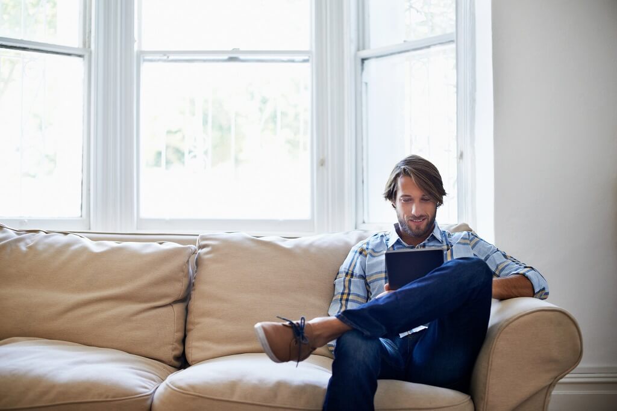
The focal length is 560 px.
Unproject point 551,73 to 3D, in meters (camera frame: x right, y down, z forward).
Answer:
(1.08, -0.59, 2.47)

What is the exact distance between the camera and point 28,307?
2002 millimetres

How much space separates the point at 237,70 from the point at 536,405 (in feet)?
7.35

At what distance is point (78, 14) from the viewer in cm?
304

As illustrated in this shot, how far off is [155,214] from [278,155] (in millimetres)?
749

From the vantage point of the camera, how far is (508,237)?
2471 millimetres

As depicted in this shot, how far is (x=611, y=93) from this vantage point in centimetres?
246

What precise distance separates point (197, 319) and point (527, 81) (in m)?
1.75

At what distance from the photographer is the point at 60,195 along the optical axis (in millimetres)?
2990

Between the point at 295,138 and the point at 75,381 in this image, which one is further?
the point at 295,138

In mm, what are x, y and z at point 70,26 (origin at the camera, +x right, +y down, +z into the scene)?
(-1296, -979, 3027)

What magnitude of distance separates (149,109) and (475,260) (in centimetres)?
210

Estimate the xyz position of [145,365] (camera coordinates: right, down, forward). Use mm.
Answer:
(-535, 526, 1822)

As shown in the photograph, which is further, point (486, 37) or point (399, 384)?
point (486, 37)

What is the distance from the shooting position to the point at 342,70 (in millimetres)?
2982

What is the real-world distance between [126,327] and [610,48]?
233 centimetres

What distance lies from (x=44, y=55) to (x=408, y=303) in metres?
2.45

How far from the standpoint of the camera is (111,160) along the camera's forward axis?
2.99 m

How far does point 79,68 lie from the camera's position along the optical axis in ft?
9.96

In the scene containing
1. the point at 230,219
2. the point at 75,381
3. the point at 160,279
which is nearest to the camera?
the point at 75,381

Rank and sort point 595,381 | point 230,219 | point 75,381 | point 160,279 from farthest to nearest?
point 230,219
point 595,381
point 160,279
point 75,381

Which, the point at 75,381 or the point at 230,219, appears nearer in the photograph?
the point at 75,381

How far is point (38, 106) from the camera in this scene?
2.96 meters
